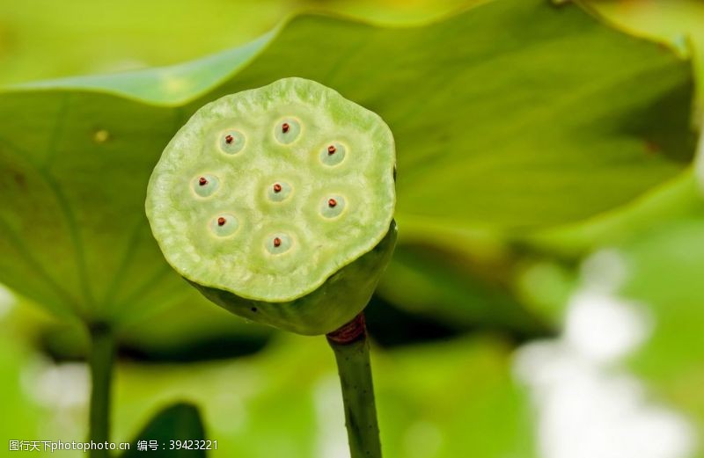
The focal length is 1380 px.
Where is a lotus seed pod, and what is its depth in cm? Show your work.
Pixel: (278, 205)
Edges: (188, 120), (371, 291)
Apparent span = sqrt((371 - 188)^2 + (291 - 120)^2) = 250 px
Real span: about 7.8 cm
Distance from the camera = focal length * real span / apparent span = 1380 * 7.8 / 250 = 43.1 cm
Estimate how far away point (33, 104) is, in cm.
50.2
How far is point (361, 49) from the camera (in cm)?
52.3
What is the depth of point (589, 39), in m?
0.553
